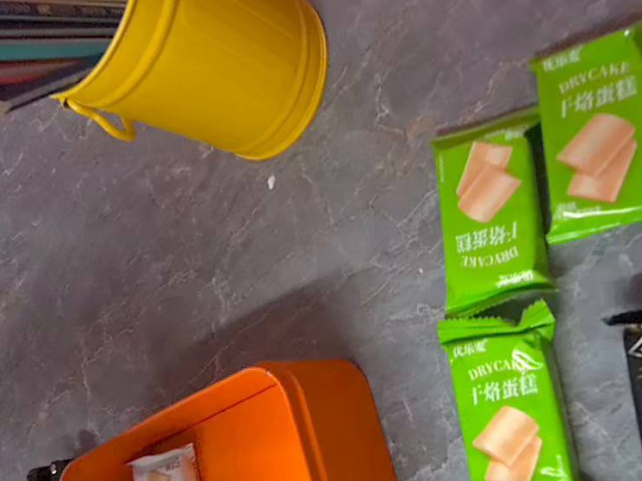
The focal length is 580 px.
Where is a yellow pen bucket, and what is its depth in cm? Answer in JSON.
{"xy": [209, 68], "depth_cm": 26.3}
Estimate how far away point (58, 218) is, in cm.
45.1
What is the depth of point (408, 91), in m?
0.292
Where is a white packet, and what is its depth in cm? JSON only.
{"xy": [164, 474], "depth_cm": 34.6}
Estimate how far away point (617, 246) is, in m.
0.235
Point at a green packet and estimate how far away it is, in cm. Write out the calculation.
Pixel: (601, 119)
Endpoints: (590, 40), (618, 225)
Span in the image = √((618 - 590)² + (225 - 40)²) = 187 px
Real span ≈ 7.0 cm
Distance from the camera = focal length · real span / span in the image = 580 · 7.0 / 187 = 21.7 cm
